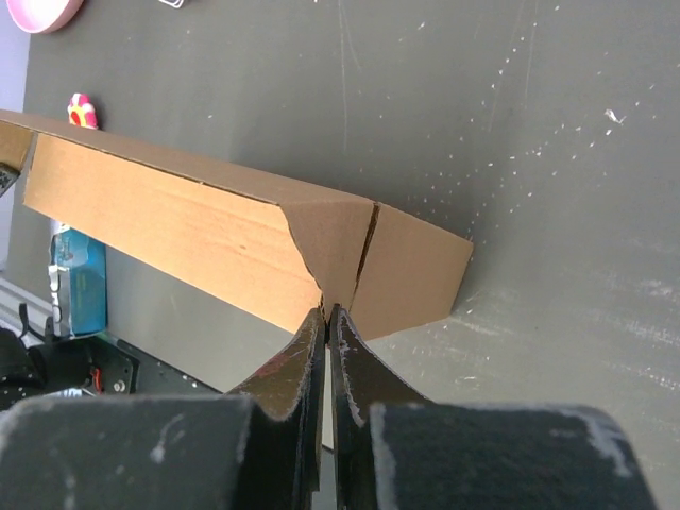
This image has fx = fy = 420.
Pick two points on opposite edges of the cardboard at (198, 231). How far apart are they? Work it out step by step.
Real size ~ 30.8 cm
Opposite edges: (27, 187), (454, 297)
Size in pixels = sqrt((454 - 27)**2 + (297 - 187)**2) = 441 px
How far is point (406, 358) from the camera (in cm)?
34.3
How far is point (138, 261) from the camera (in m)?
0.505
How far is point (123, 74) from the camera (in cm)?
51.6
